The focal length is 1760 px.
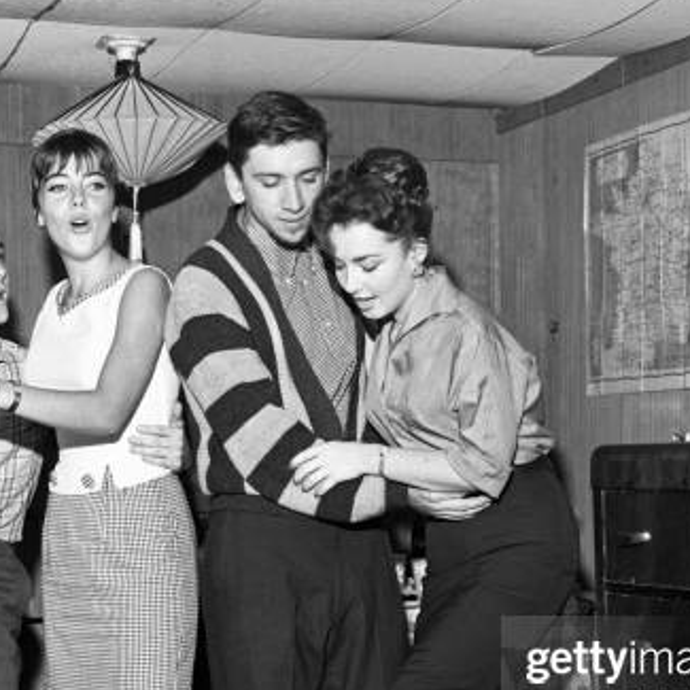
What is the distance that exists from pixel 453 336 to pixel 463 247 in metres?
2.47

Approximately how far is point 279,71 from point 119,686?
2.17 m

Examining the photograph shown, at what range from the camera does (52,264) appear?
5.36 m

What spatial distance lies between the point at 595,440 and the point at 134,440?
201 cm

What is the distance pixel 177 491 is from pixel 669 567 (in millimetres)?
1061

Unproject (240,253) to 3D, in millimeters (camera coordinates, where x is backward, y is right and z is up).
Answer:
(-3380, -198, 173)

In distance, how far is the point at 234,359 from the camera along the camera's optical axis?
328cm

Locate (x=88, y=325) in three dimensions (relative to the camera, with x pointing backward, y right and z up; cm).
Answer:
(-356, -51, 4)

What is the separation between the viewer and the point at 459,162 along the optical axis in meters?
5.71

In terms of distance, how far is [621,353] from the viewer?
4986mm

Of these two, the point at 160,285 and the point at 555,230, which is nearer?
the point at 160,285

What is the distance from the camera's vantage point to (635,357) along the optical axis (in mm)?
4910

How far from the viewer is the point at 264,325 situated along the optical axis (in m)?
3.35

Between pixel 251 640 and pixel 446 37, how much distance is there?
77.0 inches

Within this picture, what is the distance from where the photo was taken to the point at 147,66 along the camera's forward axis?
16.0 feet

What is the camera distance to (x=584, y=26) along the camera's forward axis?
4.50 meters

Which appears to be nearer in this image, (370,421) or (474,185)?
(370,421)

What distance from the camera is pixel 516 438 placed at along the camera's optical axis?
3.29 metres

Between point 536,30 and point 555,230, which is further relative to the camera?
point 555,230

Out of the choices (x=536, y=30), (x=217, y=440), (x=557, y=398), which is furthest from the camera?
(x=557, y=398)

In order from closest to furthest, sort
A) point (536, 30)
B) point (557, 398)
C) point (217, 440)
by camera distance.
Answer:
1. point (217, 440)
2. point (536, 30)
3. point (557, 398)

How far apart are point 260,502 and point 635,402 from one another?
1.89m

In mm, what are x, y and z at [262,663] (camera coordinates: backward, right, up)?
(-3270, -155, -595)
